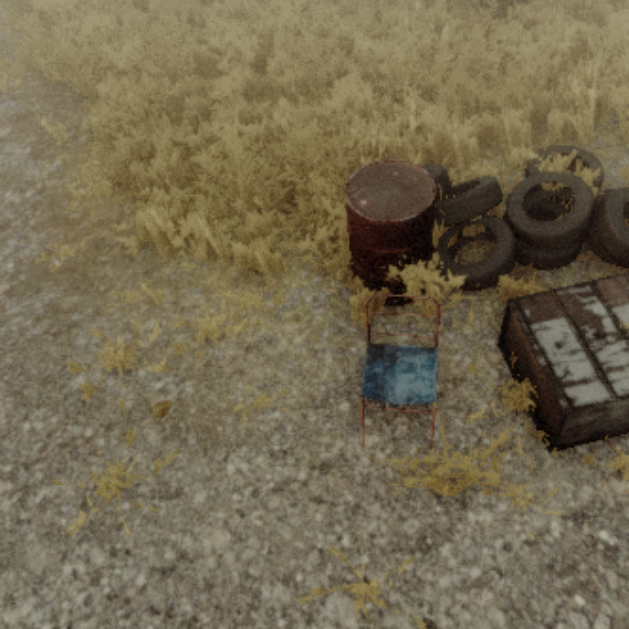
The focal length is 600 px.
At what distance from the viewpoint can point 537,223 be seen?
13.5 ft

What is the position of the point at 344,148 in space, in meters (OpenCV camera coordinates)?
(0.28, -1.51, 5.27)

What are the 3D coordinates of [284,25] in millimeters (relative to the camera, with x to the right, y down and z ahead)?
(-327, -3171, 6270)

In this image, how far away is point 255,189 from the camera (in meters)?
5.03

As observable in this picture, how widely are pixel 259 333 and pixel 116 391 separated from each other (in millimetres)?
1021

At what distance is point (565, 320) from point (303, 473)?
69.9 inches

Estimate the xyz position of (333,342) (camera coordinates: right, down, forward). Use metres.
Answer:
(0.14, 0.17, 4.20)

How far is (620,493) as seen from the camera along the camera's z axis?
3.43 meters

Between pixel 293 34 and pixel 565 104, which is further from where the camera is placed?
pixel 293 34

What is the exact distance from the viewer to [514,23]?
596 centimetres

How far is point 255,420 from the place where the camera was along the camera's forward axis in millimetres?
3937

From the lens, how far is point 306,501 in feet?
11.8

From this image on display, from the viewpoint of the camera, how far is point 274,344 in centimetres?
425

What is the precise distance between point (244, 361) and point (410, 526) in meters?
1.50

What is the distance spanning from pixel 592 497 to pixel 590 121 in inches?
128

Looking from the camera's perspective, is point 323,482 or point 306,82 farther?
point 306,82

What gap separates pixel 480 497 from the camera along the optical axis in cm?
351

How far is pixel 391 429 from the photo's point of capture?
380cm

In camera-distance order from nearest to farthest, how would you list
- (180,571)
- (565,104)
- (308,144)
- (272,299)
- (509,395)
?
(180,571), (509,395), (272,299), (308,144), (565,104)

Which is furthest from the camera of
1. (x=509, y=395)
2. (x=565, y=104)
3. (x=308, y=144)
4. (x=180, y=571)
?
(x=565, y=104)

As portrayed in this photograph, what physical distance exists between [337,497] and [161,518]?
101cm

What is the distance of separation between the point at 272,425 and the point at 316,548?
77 centimetres

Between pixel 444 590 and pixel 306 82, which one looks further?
pixel 306 82
